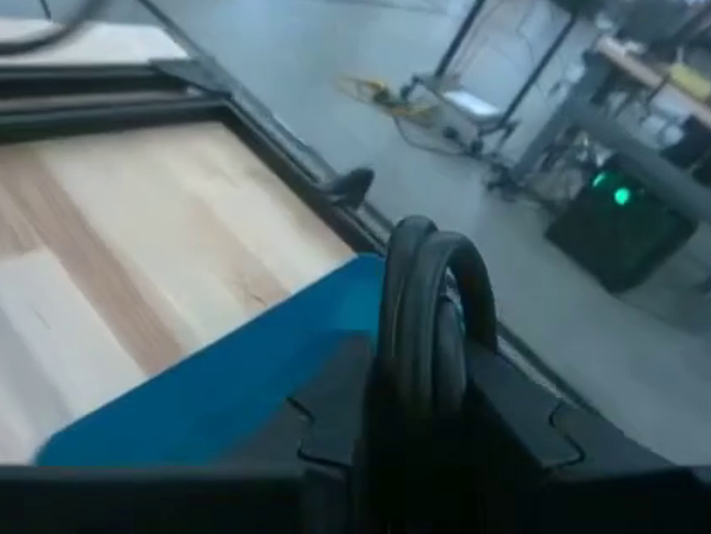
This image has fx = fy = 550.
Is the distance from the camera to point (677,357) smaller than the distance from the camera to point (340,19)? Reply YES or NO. YES.
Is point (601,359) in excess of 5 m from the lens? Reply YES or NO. NO.
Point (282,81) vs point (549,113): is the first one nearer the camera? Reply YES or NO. YES.
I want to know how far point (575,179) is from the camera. 3.00 m.
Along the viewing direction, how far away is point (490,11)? 3.45 m.
